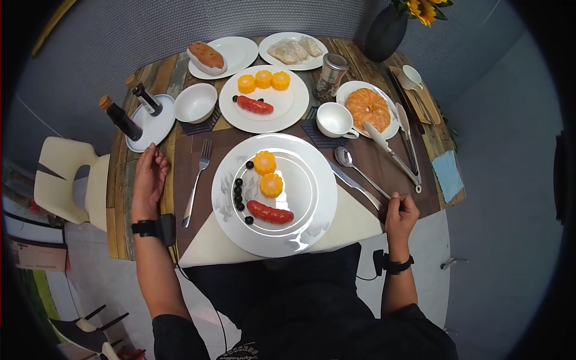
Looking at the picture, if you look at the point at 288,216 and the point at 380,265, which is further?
the point at 380,265

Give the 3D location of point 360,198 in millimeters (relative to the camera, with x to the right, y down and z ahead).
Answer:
(170, 47, 398)

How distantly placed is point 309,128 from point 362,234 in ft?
0.908

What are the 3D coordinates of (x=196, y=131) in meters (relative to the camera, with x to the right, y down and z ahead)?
(-0.222, -0.113, 0.408)

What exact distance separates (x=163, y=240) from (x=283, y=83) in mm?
456

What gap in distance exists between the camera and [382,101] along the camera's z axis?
427 millimetres

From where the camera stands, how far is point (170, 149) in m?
0.392

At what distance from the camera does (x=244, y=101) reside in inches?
15.97

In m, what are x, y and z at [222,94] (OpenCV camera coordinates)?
(-0.163, -0.214, 0.420)

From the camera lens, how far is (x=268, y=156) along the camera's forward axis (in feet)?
1.203

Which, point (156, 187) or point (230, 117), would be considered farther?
point (230, 117)

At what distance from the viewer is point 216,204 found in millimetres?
355

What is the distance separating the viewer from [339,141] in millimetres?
426

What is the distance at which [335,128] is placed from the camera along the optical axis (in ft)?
1.392

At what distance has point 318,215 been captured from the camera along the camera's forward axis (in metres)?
0.366

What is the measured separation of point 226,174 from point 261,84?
24.5cm

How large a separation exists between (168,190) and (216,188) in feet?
0.425

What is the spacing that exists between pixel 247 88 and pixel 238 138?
13.6 centimetres

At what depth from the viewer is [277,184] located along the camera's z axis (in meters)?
0.354

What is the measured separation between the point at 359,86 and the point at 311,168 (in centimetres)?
31.2
